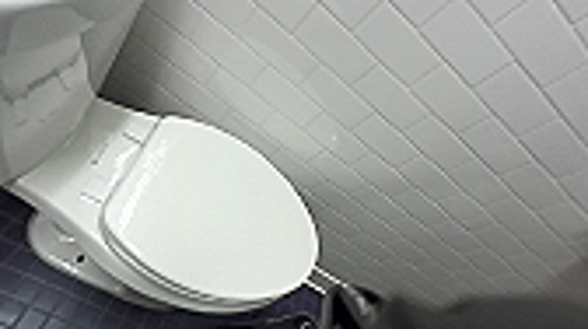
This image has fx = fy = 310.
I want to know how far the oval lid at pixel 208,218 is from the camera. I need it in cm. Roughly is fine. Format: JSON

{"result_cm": 60}

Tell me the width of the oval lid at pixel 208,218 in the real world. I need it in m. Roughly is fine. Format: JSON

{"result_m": 0.41}

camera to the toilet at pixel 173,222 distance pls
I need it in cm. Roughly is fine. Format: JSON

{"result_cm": 56}

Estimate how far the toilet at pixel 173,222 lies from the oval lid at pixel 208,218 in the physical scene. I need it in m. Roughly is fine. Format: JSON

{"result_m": 0.07}

